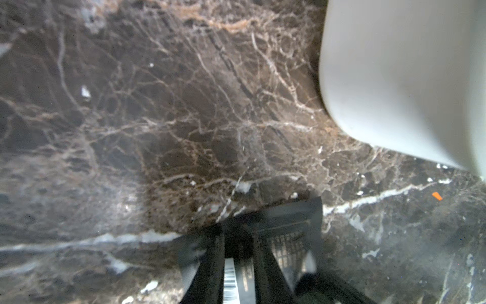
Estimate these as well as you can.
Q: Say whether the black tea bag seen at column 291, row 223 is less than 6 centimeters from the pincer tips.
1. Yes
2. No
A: 1
